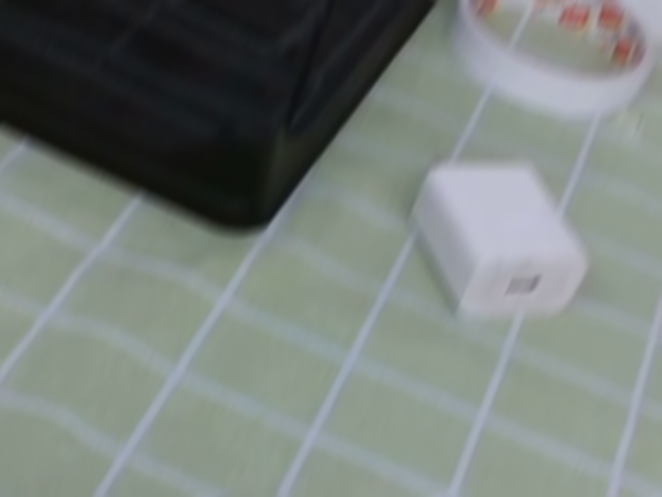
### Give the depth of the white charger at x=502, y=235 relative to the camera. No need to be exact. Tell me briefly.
Roughly 0.51 m.

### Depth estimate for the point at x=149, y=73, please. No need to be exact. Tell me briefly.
Close to 0.52 m.

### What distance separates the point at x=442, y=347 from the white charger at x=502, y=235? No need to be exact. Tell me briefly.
0.05 m or so.

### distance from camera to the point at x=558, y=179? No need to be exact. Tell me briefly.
Approximately 0.59 m.

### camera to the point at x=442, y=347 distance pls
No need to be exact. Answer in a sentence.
The camera is 0.50 m from the point at x=442, y=347.

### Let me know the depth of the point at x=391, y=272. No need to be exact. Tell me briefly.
Around 0.52 m.

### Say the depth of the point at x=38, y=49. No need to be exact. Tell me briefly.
Roughly 0.51 m.

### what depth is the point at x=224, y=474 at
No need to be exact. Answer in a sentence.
The camera is 0.43 m from the point at x=224, y=474.

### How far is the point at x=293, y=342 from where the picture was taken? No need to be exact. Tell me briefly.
Looks like 0.48 m.

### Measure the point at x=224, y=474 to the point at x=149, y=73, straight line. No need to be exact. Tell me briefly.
About 0.17 m, straight-line.

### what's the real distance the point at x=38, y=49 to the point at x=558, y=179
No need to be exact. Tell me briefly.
Approximately 0.22 m.

